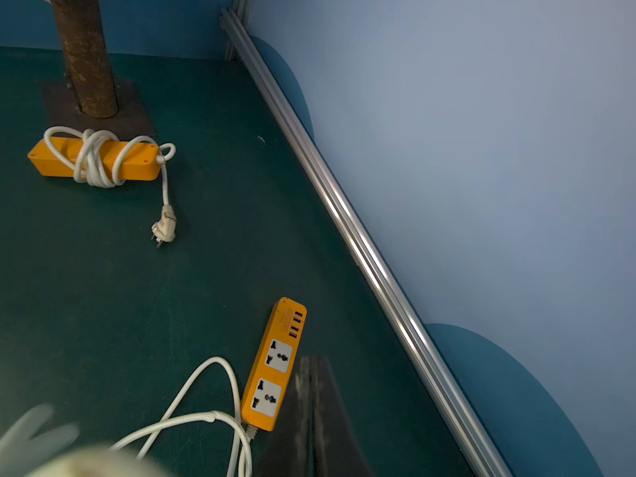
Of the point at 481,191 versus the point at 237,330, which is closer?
the point at 481,191

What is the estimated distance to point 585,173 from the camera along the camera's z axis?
0.947ft

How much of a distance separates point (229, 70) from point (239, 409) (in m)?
0.726

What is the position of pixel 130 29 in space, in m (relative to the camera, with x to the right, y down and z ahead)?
(-0.409, -0.424, 0.542)

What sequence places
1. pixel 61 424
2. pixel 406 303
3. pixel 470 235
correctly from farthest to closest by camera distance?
1. pixel 406 303
2. pixel 470 235
3. pixel 61 424

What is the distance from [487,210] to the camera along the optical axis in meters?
0.369

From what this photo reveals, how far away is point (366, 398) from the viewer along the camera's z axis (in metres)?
0.457

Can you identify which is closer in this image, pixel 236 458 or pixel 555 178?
pixel 555 178

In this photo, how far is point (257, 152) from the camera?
1.964 feet

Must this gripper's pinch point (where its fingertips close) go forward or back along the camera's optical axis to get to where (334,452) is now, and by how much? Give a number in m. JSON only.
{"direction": "back", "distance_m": 0.036}

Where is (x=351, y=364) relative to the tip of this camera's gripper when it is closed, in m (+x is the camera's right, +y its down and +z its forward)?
(0.061, 0.154, 0.374)

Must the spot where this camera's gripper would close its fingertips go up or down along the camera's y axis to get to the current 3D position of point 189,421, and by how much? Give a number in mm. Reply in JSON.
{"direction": "down", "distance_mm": 169}

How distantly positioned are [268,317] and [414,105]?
0.384 m

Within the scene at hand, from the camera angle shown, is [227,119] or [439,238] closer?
[439,238]

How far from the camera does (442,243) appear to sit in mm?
431

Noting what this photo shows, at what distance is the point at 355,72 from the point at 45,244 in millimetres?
534

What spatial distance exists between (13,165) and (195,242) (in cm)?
27.7

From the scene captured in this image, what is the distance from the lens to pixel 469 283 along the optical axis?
0.415 m

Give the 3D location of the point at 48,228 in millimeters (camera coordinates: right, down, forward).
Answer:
(-380, -13, 359)

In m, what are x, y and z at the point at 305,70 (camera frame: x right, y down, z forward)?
(-0.028, -0.333, 0.552)

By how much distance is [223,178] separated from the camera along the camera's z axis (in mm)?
526

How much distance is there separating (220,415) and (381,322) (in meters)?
0.318

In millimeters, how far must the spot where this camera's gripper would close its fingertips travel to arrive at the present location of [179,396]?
333

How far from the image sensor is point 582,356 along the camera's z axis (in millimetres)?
334

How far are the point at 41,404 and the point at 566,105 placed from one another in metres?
0.636

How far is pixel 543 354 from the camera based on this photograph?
0.364 metres

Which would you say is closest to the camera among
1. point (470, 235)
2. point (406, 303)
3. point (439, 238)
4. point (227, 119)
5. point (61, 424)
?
point (61, 424)
